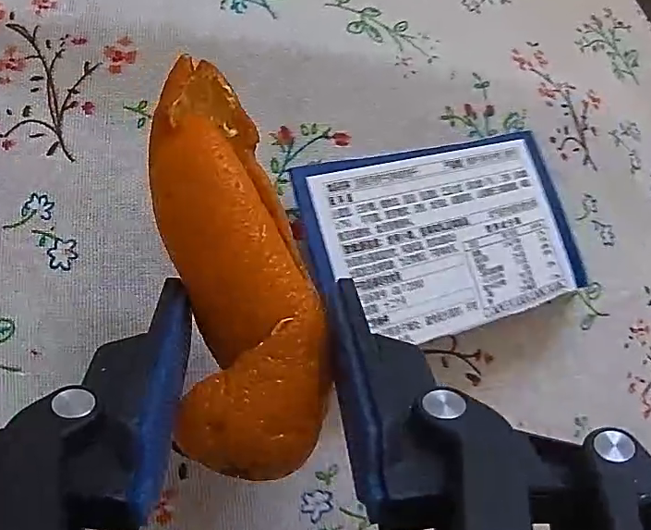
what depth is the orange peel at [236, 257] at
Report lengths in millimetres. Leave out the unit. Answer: 107
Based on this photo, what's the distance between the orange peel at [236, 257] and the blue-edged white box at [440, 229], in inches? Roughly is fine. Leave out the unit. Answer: 3
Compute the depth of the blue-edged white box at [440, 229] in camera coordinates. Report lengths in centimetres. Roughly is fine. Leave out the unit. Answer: 16
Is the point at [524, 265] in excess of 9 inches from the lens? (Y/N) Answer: N
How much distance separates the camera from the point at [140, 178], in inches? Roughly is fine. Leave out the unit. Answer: 6
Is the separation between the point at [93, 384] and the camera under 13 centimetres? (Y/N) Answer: Y
